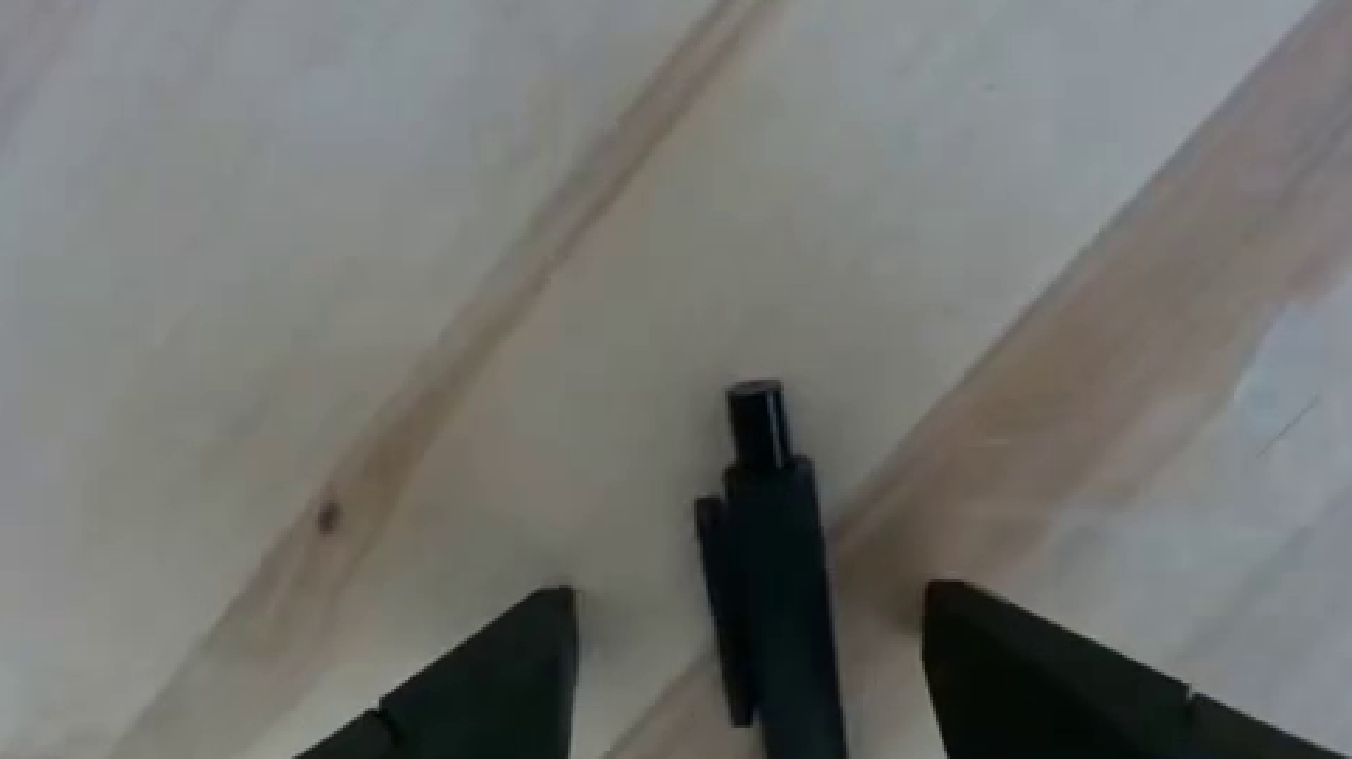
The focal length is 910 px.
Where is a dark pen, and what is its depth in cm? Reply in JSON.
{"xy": [777, 678], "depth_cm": 10.1}
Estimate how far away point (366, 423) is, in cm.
9.7
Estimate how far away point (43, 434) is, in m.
0.10
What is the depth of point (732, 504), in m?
0.10
